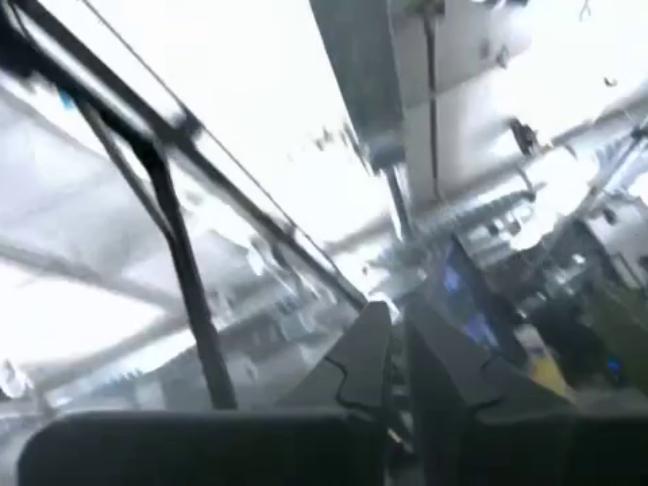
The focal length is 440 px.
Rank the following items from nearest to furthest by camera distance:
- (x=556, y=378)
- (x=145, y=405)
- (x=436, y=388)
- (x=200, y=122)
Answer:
1. (x=436, y=388)
2. (x=556, y=378)
3. (x=200, y=122)
4. (x=145, y=405)

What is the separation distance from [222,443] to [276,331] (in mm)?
6182

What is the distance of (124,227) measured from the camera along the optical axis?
3402 millimetres

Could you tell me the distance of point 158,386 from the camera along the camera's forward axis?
540.0 centimetres

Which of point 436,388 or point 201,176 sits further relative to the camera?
point 201,176

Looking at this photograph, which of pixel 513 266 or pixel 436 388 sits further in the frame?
pixel 513 266

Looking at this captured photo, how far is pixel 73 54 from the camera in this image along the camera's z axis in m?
1.29

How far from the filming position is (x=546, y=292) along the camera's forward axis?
20.559 ft

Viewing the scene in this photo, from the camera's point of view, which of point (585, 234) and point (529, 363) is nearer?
point (529, 363)

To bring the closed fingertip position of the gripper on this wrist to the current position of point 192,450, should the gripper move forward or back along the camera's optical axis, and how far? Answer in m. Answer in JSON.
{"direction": "back", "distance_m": 0.072}

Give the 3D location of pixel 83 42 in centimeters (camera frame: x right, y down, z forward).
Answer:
(-67.5, -56.4, 127.7)

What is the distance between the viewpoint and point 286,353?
6048mm

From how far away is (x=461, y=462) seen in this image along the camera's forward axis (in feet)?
0.22

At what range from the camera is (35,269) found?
316.8 centimetres

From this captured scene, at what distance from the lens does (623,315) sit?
0.45 m

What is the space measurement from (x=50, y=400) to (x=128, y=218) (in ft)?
9.20

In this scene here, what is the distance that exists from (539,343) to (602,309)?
0.78m

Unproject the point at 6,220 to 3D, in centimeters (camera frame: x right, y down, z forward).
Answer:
(-198.5, -13.9, 287.3)

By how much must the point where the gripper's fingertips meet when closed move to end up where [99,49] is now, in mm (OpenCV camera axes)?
(-667, -581, 1205)

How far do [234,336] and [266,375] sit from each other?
692 mm

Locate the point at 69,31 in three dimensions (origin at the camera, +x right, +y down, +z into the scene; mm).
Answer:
(-690, -576, 1239)

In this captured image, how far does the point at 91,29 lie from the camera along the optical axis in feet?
4.13

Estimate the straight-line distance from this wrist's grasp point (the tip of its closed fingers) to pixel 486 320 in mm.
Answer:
1131

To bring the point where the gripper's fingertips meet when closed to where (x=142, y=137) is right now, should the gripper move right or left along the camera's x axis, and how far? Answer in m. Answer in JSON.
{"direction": "left", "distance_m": 0.409}

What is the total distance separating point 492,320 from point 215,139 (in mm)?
1316

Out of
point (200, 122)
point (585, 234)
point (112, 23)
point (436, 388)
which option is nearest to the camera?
point (436, 388)

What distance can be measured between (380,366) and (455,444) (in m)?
0.02
